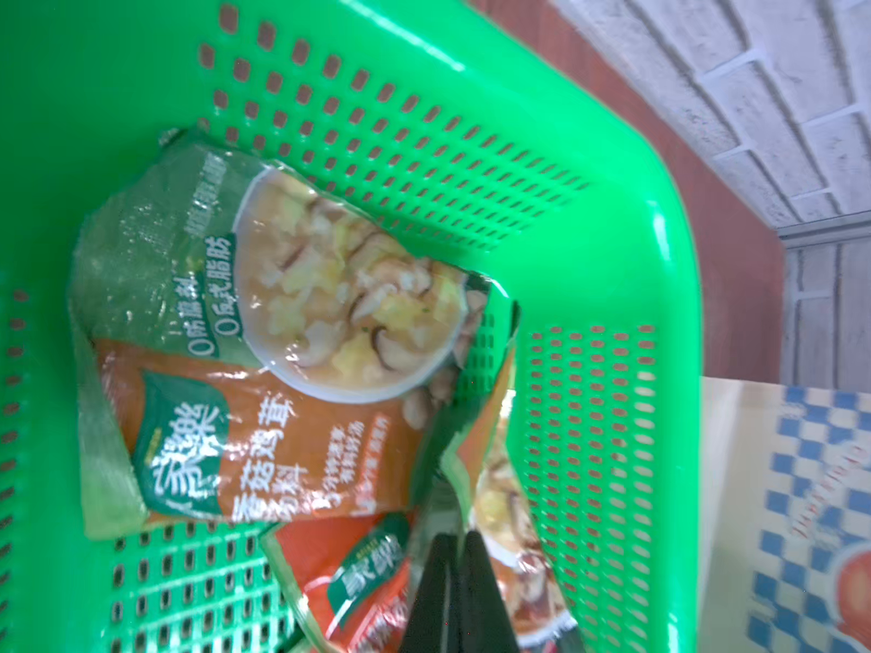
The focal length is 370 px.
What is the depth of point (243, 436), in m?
0.115
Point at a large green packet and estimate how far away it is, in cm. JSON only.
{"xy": [273, 343], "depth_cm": 11.9}
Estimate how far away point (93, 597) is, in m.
0.117
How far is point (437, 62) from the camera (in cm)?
9.4
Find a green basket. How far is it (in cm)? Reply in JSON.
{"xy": [388, 93], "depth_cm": 10.3}
